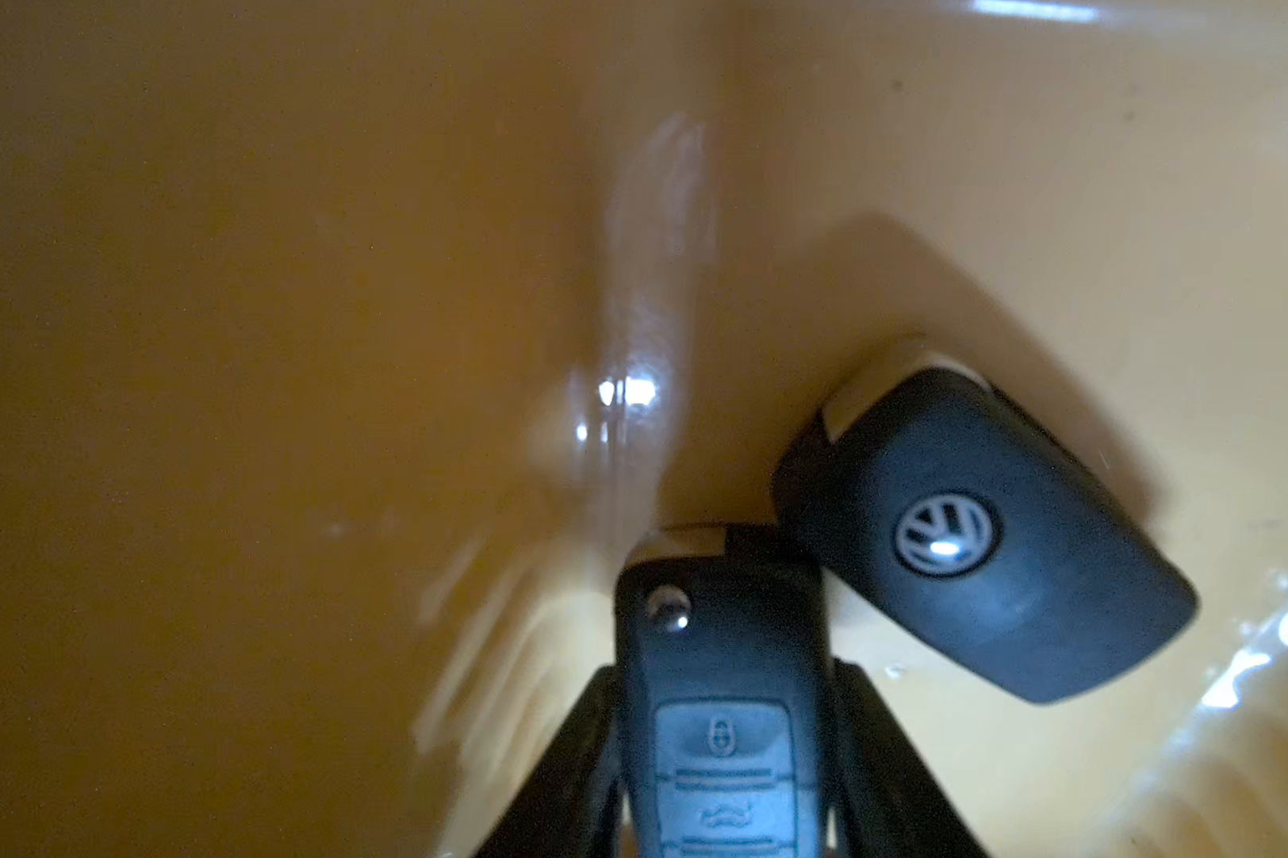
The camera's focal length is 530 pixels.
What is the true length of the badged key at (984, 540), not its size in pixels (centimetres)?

The longest measurement of the badged key at (984, 540) is around 6.1 centimetres.

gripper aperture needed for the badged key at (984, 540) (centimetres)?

For the badged key at (984, 540), the width is 3.4 centimetres.

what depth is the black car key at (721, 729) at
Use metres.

The distance from the camera to the black car key at (721, 729) is 0.078 metres.

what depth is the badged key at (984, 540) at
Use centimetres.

The camera sees the badged key at (984, 540) at a depth of 7.8 centimetres.

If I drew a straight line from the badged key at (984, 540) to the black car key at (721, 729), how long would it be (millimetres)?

The Euclidean distance from the badged key at (984, 540) to the black car key at (721, 729) measures 46 millimetres.

